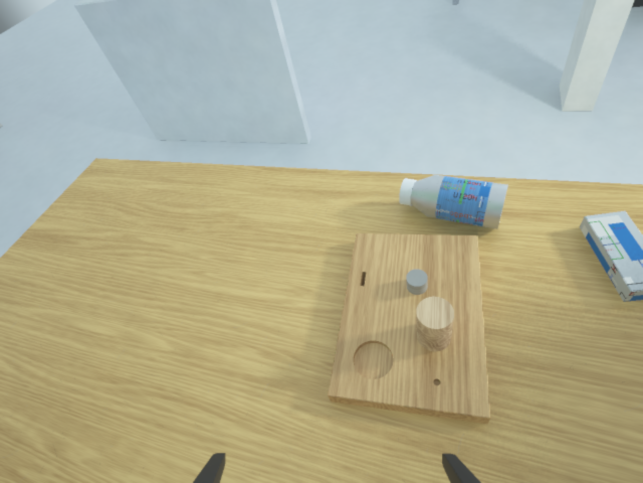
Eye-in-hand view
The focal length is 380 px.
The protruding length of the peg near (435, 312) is 4.3cm.
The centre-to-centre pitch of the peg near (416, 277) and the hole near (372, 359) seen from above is 8.6cm.
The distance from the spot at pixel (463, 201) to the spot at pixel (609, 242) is 13.7cm.
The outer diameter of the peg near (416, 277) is 2.0cm.
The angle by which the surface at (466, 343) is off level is 0°.
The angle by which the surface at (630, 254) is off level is 0°.
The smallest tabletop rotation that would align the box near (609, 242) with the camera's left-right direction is 90°.
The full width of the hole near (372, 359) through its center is 3.5cm.
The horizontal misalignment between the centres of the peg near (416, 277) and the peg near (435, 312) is 5.4cm.
